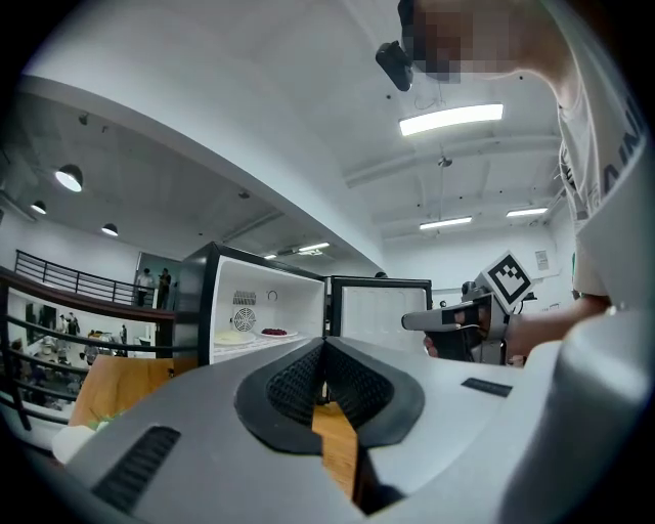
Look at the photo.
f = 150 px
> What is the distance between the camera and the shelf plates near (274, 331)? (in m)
Around 0.49 metres.
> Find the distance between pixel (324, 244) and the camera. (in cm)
Roughly 474 centimetres from the viewpoint.
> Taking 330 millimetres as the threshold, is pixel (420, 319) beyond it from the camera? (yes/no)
No
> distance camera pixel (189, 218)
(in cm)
Estimated at 314 centimetres.
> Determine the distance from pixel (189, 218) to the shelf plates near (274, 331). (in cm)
roughly 439 centimetres
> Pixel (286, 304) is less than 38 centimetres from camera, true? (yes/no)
No
